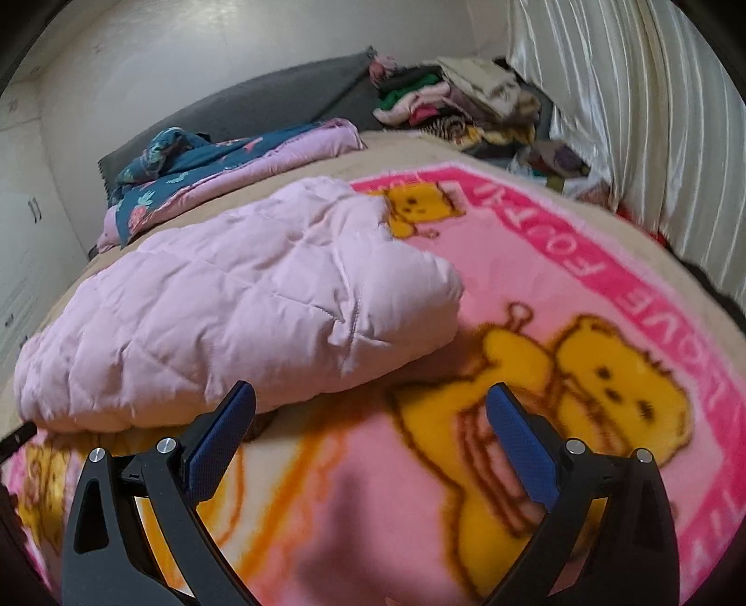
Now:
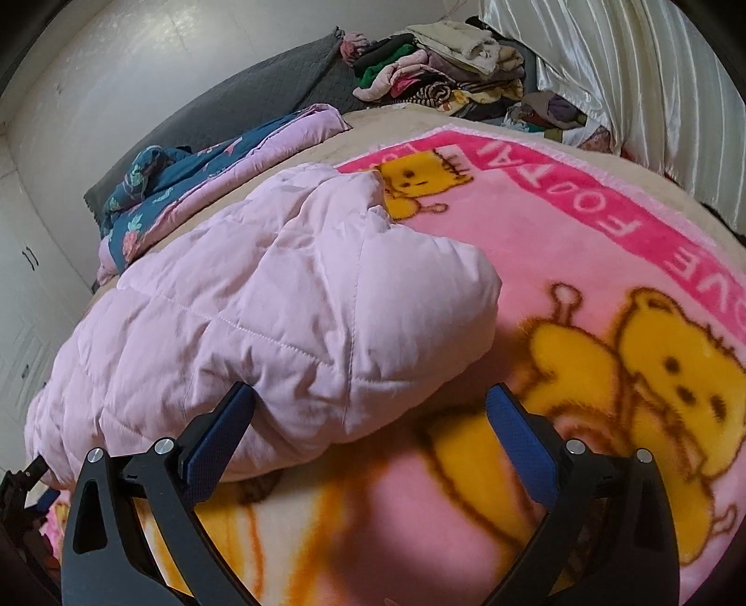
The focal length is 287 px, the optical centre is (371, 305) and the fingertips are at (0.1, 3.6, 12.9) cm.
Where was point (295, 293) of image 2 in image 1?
[321, 274]
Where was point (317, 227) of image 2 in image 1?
[336, 233]
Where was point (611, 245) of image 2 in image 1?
[571, 280]
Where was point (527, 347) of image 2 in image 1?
[480, 342]
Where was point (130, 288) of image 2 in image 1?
[163, 251]
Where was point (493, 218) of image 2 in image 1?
[474, 248]
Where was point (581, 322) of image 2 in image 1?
[528, 332]
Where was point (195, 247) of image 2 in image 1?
[234, 229]
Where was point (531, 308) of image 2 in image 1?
[489, 317]
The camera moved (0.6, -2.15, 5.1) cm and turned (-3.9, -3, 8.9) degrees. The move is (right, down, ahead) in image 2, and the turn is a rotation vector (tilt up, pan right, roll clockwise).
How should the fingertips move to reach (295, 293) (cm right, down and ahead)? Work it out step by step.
Same point in image 1: (321, 274)
Lens distortion: small
With the camera's turn undone = (321, 274) rotated by (3.9, 3, -8.9) degrees = (330, 261)
Shift in x = 330 - 295 = 35 px
Pixels from centre = 330 - 371 = -41 px
Depth = (focal length * move right - pixels from centre * move ahead) / shift = (287 * 0.6 - (-41) * 5.1) / 35 = (172.2 - (-209.1)) / 35 = 381.3 / 35 = 10.9 cm
Right of the camera = (x - centre x) * depth / focal length = (295 - 371) * 10.9 / 287 = -2.9 cm
Down from the camera = (y - centre y) * depth / focal length = (293 - 305) * 10.9 / 287 = -0.5 cm
From the fingertips = (right, down, depth) - fingertips = (-2.9, -0.5, 10.9) - (0.1, 3.6, 12.9) = (-3.0, -4.1, -2.0) cm
Between the fingers? no
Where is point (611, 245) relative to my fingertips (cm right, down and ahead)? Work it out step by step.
Same point in image 1: (571, 280)
Lens distortion: too large to triangulate
Depth by eye ~ 16.8 cm
Right of the camera ~ 19.5 cm
Down from the camera ~ -4.9 cm
From the fingertips = (right, down, depth) - fingertips = (19.5, -4.9, 16.8) - (0.1, 3.6, 12.9) = (19.4, -8.5, 3.9) cm
Between the fingers? no
